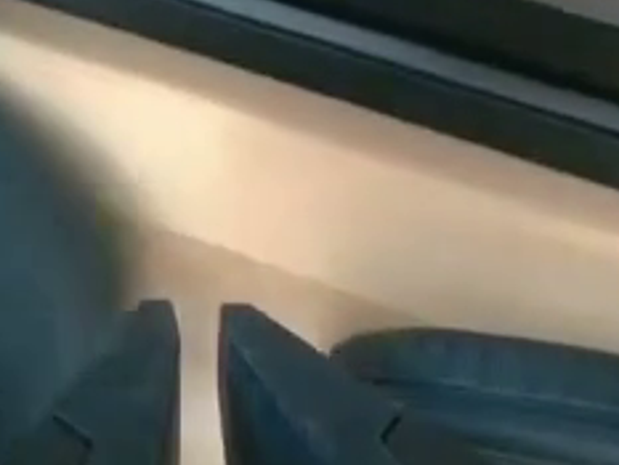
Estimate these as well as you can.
Depth difference? point (399, 370) vs. point (264, 410). 52 mm.
I want to know how far point (604, 453) is from the camera. I'd say 132 mm.
What's the camera's distance to point (174, 131)? Around 131 mm.
What is the distance between point (174, 131) and point (272, 243), measured point to point? Around 25 mm, point to point.
If I'm looking through this camera, how far away is point (492, 349)? 138 mm from the camera.
What is the depth value of point (272, 243)? Estimated at 141 mm.
From where this photo was taken, how far away is point (559, 368)? 136 mm, roughly.
